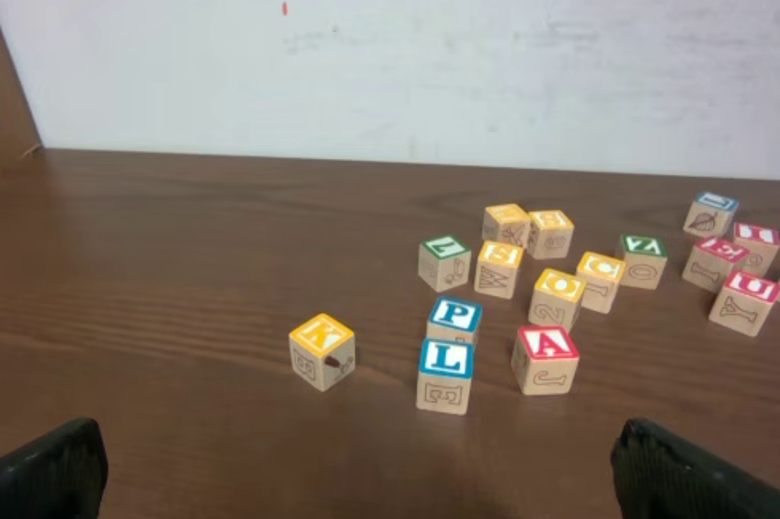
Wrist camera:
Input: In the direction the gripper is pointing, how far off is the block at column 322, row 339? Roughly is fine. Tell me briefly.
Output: 8 inches more.
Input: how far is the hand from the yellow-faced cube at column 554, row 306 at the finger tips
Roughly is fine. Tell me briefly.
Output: Close to 11 inches.
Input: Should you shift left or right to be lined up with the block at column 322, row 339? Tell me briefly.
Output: Pretty sure it's left.
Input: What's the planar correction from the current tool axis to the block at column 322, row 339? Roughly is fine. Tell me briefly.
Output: Go 1 inch to the left and 4 inches down.
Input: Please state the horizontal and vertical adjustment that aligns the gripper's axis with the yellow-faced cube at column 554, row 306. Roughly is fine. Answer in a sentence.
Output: The gripper should go 5 inches to the right and 4 inches down.
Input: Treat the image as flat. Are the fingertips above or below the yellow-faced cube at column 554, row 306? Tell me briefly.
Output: The fingertips appear below the yellow-faced cube at column 554, row 306 in the image.
